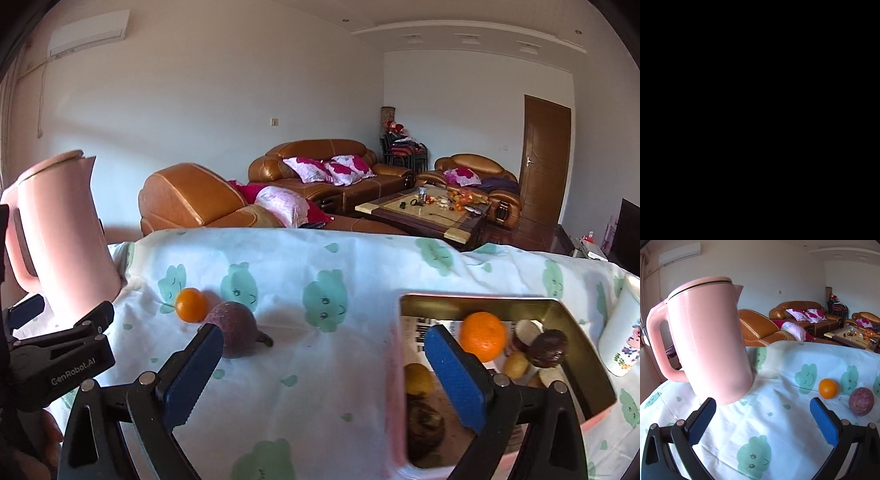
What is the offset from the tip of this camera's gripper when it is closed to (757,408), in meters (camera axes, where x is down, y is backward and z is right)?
(0.038, -0.046, -0.006)

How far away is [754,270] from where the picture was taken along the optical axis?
183.1cm

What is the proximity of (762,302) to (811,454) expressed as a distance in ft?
8.366

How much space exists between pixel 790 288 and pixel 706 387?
10.179 ft

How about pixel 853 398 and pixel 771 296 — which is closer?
pixel 853 398

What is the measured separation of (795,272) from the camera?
2.315m

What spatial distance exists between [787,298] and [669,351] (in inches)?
108.50

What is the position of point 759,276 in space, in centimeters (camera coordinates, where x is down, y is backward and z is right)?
(-180.6, -194.2, -2.4)

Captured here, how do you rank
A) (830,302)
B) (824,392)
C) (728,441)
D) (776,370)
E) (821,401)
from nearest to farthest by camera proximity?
(821,401)
(728,441)
(824,392)
(776,370)
(830,302)

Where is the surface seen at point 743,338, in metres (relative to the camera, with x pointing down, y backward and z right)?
(-0.041, -0.208, -0.032)

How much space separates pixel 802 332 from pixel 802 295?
234.0 cm

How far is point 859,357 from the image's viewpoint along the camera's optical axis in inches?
6.80

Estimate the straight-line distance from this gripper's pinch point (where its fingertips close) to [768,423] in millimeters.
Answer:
55

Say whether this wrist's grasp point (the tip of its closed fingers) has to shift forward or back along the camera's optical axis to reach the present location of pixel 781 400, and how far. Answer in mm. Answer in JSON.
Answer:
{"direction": "forward", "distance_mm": 52}

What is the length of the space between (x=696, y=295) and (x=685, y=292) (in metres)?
0.017

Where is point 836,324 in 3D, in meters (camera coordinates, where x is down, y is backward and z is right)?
(-0.984, -2.411, 2.025)

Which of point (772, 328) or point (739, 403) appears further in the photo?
point (772, 328)

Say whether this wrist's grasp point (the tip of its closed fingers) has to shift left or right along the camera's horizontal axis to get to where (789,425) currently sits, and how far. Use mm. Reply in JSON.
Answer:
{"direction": "right", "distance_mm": 40}

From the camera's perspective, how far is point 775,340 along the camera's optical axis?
919mm

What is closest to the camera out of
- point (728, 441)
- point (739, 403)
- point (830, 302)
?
point (728, 441)

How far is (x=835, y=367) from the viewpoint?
18.6cm

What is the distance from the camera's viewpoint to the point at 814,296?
9.714 feet

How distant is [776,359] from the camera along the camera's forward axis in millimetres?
240

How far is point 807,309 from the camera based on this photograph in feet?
8.353

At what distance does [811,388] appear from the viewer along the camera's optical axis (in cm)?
20.2

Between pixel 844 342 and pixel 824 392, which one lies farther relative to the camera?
pixel 844 342

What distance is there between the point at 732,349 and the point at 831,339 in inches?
60.91
